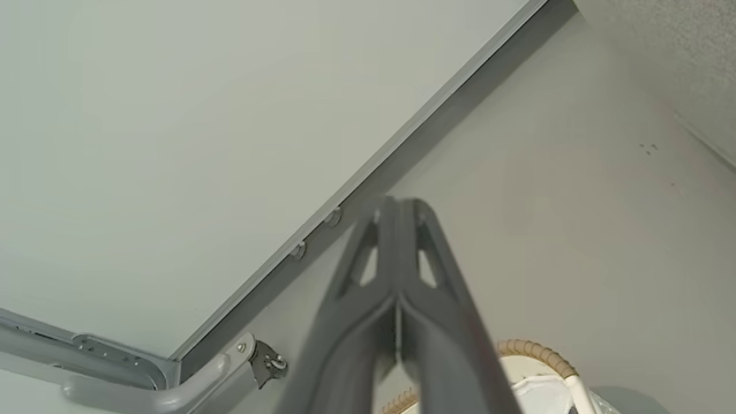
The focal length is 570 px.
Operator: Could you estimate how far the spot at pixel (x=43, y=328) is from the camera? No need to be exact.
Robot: ~916 millimetres
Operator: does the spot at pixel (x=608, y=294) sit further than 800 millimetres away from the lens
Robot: No
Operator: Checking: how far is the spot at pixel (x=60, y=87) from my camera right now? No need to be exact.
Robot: ~675 millimetres
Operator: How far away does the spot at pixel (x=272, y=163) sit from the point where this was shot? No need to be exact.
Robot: ~804 millimetres
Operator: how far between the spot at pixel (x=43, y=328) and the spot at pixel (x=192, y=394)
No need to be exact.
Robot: ~265 millimetres
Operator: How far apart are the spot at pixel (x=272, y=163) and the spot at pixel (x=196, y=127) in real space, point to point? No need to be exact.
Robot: ~117 millimetres
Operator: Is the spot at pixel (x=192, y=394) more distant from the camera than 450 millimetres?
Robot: Yes
